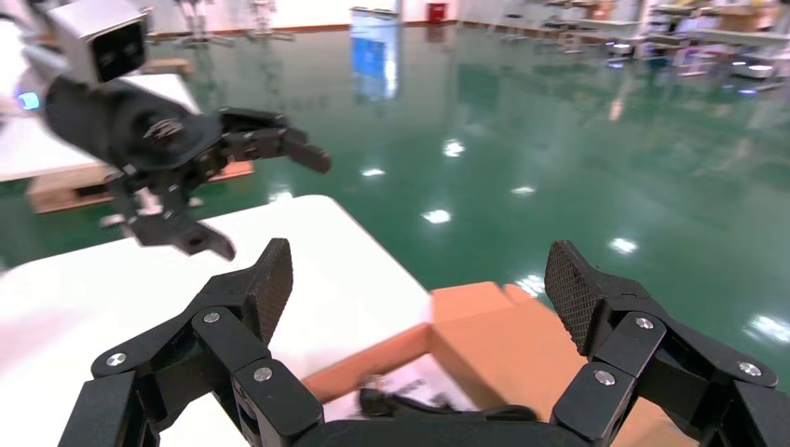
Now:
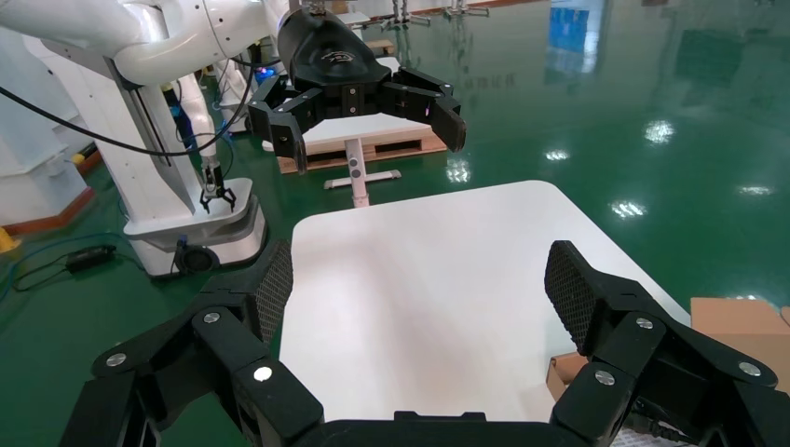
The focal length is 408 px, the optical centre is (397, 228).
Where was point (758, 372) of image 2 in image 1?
on the gripper
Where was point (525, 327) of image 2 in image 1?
[296, 351]
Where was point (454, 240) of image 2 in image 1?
[224, 268]
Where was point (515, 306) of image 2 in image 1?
[287, 331]
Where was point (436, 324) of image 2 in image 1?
hidden
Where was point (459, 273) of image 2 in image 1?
hidden
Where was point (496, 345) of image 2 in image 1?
hidden
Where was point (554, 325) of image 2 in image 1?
[327, 343]
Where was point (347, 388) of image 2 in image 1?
out of view
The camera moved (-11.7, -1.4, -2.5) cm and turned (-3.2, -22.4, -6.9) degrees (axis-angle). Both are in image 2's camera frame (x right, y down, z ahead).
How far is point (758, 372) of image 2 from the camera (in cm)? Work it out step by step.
In image 1: it moves with the camera, so can't triangulate
Estimated depth ~ 8.4 cm
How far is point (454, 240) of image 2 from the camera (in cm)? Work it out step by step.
In image 1: (224, 268)
Lens distortion: small
Corrected for the turn = (224, 268) rotated by (3.2, 22.4, 6.9) degrees = (391, 232)
Shift in x = 391 - 454 = -63 px
Pixels from centre = 391 - 397 = -6 px
Depth = (focal length * move right - pixels from centre * move ahead) / shift = (408 * (-11.7) - (-6) * (-2.5)) / (-63) = (-4773.6 - 15) / (-63) = -4788.6 / (-63) = 76.0 cm
